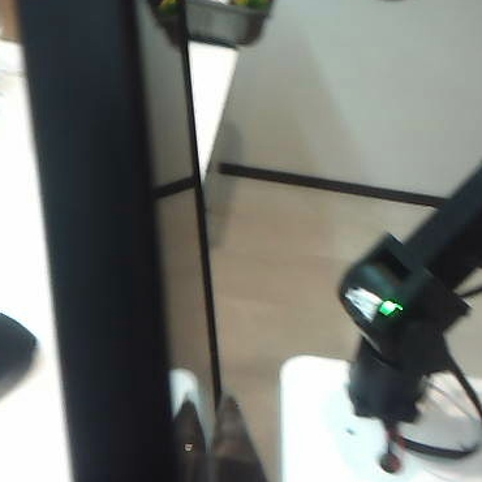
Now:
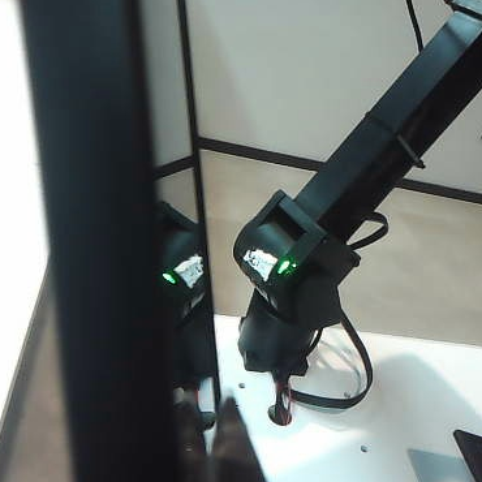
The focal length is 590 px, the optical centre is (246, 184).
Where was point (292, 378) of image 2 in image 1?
[402, 425]
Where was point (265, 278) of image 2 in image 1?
[369, 319]
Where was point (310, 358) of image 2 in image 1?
[423, 406]
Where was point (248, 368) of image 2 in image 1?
[357, 413]
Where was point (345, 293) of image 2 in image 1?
[468, 335]
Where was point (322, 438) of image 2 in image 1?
out of view
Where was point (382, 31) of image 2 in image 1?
out of view
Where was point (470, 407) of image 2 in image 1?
out of view
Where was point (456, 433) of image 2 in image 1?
out of view
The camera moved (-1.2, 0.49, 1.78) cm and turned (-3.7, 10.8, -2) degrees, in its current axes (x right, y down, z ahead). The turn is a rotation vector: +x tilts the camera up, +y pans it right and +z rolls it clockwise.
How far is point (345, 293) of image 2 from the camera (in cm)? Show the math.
Same point in image 1: (468, 335)
Lens distortion: small
Corrected for the turn = (468, 335) rotated by (3.7, -10.8, 2) degrees = (342, 294)
Parallax in x = 342 - 345 = -3 px, too small to triangulate
Estimated depth: about 180.5 cm
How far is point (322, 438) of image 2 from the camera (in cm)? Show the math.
Same point in image 1: out of view, so can't triangulate
Estimated depth: about 45.3 cm
